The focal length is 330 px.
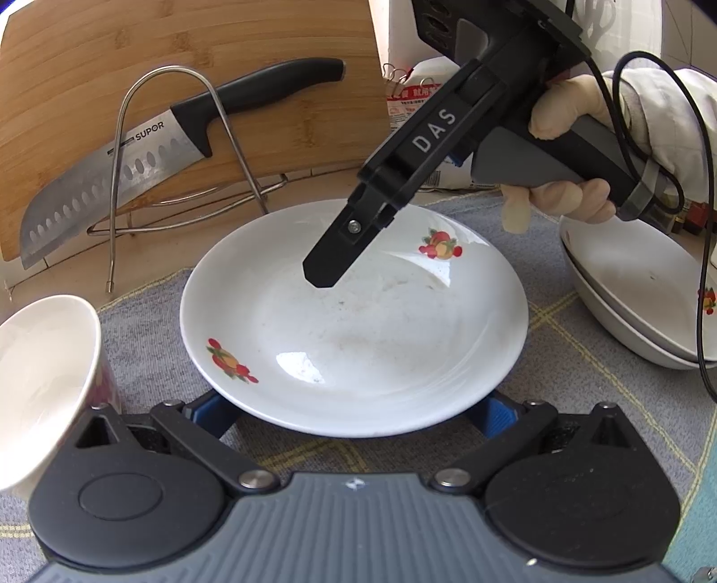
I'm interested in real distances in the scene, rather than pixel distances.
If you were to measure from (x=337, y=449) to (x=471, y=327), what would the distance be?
90 mm

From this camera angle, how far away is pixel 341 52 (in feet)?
0.728

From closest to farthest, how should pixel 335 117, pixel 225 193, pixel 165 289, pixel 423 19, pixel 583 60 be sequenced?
pixel 583 60, pixel 423 19, pixel 165 289, pixel 335 117, pixel 225 193

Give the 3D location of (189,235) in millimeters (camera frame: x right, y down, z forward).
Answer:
(-146, -56, 265)

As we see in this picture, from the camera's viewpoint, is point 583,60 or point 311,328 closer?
point 583,60

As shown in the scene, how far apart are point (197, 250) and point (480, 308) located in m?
0.212

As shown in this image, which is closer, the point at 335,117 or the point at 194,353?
the point at 194,353

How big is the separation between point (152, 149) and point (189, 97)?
4.4 centimetres

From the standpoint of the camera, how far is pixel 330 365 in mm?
157

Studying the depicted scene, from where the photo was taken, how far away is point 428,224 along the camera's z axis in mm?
210

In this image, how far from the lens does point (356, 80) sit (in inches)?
9.22

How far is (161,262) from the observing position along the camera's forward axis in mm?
234

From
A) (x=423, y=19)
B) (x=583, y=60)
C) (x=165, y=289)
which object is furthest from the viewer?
(x=165, y=289)

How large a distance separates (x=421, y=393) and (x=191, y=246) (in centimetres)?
21.6

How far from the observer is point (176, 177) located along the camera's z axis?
204 millimetres

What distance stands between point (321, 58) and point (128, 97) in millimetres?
140

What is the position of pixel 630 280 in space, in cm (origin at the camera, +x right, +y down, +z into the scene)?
(24.6, -1.7, 22.2)

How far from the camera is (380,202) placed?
118 mm

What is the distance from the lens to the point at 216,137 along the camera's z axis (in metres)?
0.203

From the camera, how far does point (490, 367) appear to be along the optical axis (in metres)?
0.126

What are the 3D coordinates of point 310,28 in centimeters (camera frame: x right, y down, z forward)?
(-3.7, -22.3, 20.6)

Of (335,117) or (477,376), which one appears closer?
(477,376)

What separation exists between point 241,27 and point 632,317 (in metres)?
0.334
